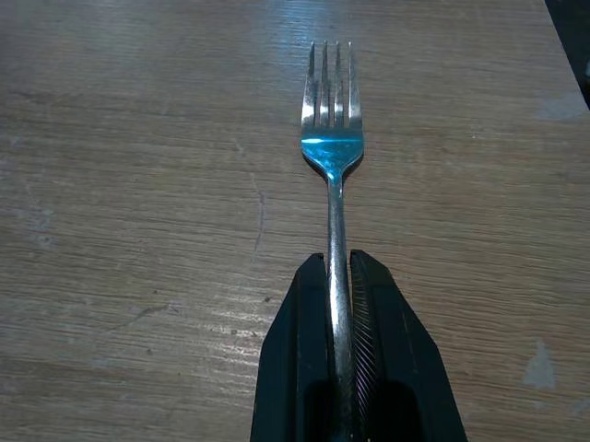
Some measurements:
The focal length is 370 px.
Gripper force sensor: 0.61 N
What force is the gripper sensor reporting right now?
0.61 N
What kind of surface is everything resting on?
A scuffed wood-grain tabletop.
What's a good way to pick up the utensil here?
Grip it by the handle.
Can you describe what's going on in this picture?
A shiny metal fork lies on a worn wood-grain surface with its tines pointing away from the camera. The dark jaws of a gripper reach in from the bottom of the view, on either side of the fork's handle.
distance from camera to the shiny silver metal fork located at (333, 156)?
Around 12.2 cm
